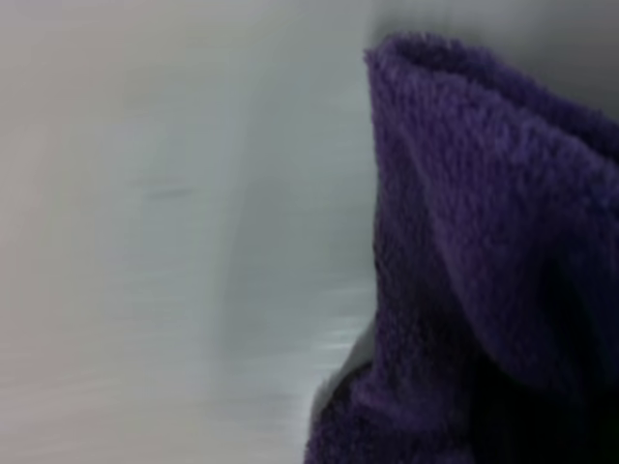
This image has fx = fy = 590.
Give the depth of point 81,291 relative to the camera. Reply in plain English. Point 81,291 has a depth from the camera of 131 mm.
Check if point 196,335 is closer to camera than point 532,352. No
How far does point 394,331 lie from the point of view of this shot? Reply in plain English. As far as I can tell, point 394,331 is 121 mm from the camera.
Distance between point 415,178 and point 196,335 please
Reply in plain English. From point 415,178 to point 196,335 it is 59 mm.
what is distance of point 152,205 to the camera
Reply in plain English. From the lens, point 152,205 is about 122 mm away.
